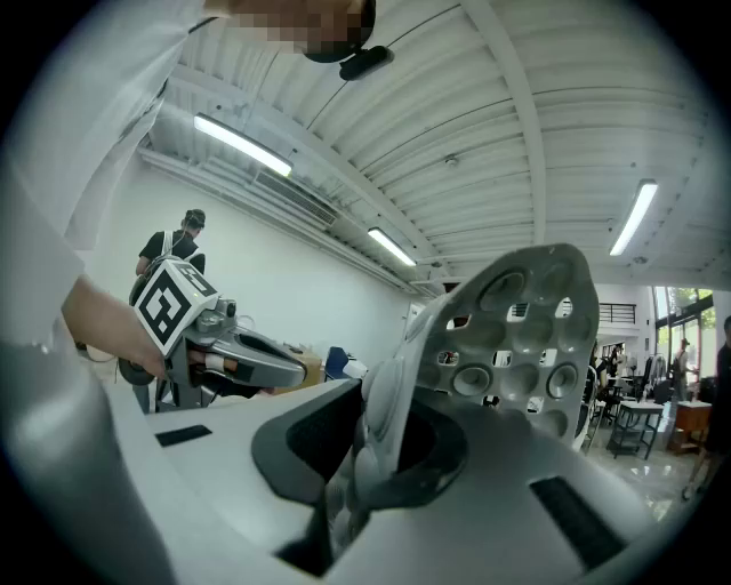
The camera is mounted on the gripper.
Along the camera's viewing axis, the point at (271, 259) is 256 cm out.
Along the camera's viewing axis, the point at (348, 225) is 279 cm out.
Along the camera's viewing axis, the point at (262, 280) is 248 cm out.
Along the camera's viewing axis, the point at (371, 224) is 262 cm out.
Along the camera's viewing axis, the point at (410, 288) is 431 cm out.
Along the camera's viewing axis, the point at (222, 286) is 208 cm out.
